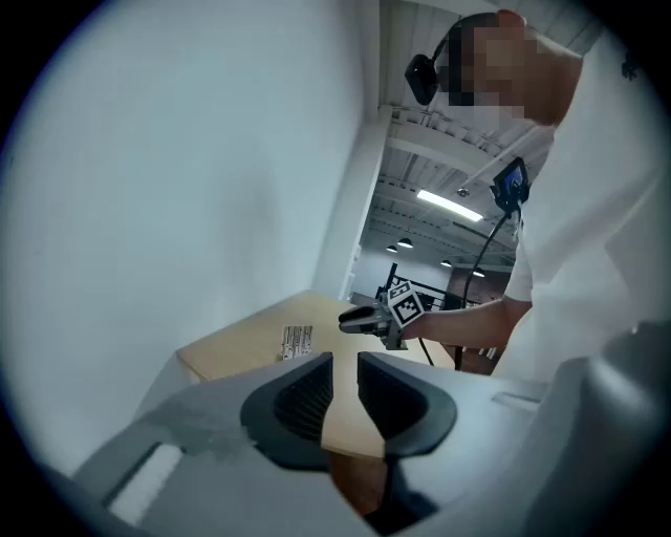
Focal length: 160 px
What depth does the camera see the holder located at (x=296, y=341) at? 0.41 meters.
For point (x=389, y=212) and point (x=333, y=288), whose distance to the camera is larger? Point (x=389, y=212).
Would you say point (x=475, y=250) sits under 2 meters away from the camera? No.
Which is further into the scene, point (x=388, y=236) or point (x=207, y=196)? Point (x=388, y=236).
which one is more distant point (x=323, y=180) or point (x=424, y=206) Point (x=424, y=206).
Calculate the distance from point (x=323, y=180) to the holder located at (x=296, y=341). 0.89 meters.
